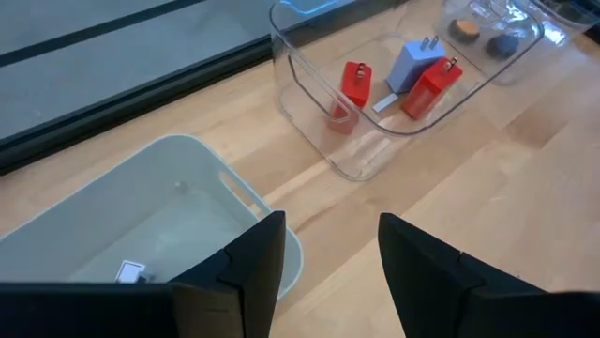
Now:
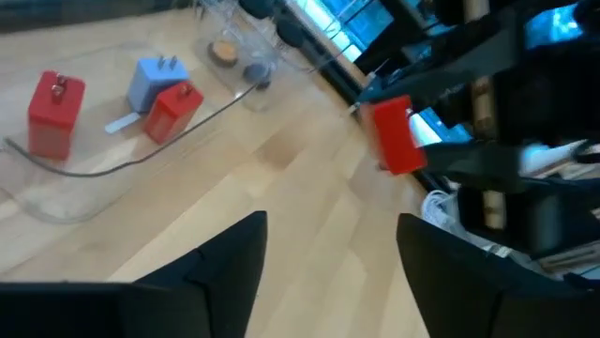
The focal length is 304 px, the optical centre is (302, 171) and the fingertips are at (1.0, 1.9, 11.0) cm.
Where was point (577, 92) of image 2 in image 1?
out of view
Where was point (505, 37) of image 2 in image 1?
out of view
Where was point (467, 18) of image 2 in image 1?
out of view
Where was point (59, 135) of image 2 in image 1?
[356, 110]
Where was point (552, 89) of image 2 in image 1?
out of view
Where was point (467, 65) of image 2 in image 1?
out of view
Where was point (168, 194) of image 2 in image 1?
[425, 165]
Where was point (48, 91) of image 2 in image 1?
[352, 76]
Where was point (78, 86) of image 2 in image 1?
[368, 71]
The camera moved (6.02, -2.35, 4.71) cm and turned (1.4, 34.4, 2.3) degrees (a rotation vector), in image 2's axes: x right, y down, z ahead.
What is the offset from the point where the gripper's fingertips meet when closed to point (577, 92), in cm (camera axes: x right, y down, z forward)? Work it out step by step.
Same point in image 1: out of view, so can't triangulate
Estimated depth ~ 16.4 cm
Right of the camera ~ 15.0 cm
Down from the camera ~ -4.3 cm
Offset = (right, down, depth) - fingertips = (15.0, -4.3, 16.4) - (1.0, 1.9, 11.0) = (14.0, -6.2, 5.4) cm
Between the fingers? no
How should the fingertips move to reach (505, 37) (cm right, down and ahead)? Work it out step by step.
Same point in image 1: out of view, so can't triangulate
Estimated depth ~ 15.6 cm
Right of the camera ~ 10.6 cm
Down from the camera ~ -7.0 cm
Offset = (right, down, depth) - fingertips = (10.6, -7.0, 15.6) - (1.0, 1.9, 11.0) = (9.6, -8.9, 4.6) cm
Between the fingers? no
